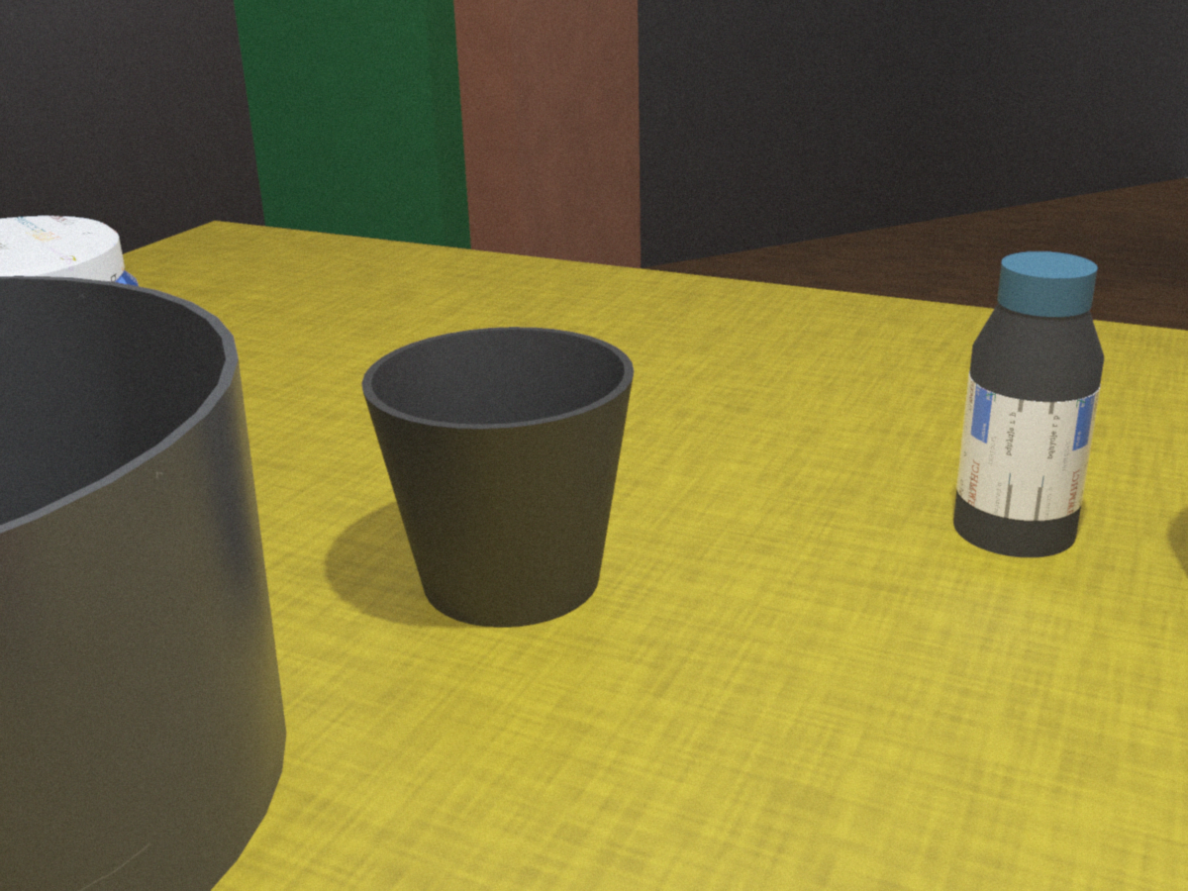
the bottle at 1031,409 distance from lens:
41.2 cm
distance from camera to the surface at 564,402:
43.6 cm
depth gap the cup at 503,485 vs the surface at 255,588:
5.6 cm
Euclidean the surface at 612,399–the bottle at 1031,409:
14.4 cm
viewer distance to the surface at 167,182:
281.2 cm
